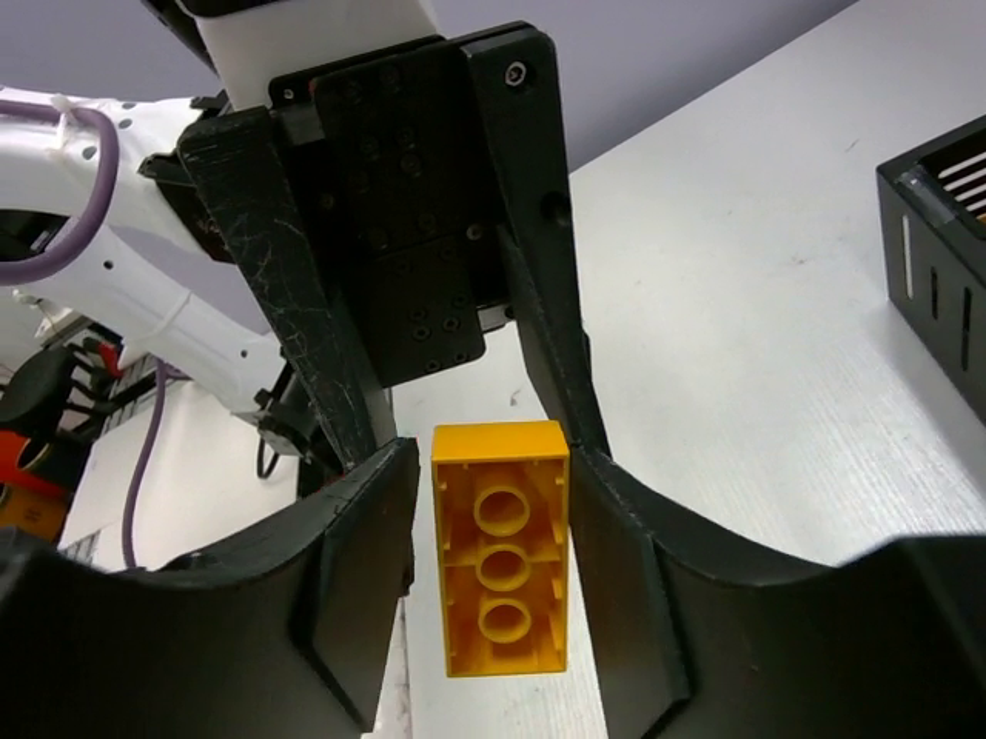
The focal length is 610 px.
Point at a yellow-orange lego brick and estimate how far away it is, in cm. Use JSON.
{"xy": [498, 473], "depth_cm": 14.2}
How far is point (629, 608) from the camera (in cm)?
8.2
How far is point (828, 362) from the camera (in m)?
0.440
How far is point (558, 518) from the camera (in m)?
0.142
